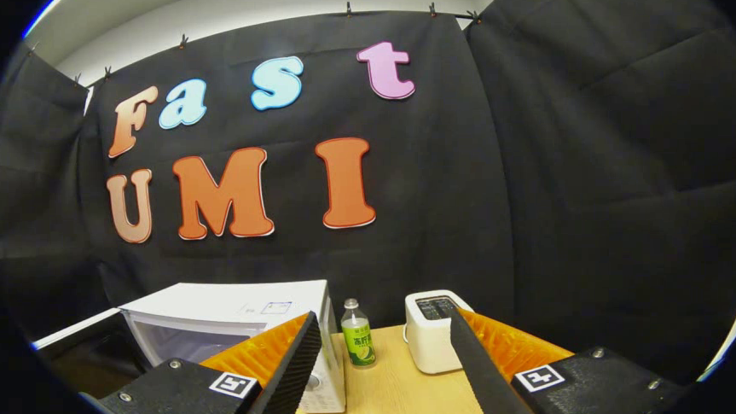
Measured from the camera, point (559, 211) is 717 millimetres away.
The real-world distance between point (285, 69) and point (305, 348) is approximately 1036 millimetres.
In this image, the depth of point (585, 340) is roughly 547 millimetres.
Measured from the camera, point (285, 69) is 871 millimetres away.
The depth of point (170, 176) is 822 millimetres.
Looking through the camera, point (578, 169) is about 635 millimetres away.
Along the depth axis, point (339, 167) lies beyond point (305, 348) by 748 millimetres.
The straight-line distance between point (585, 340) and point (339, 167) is 1031 millimetres.
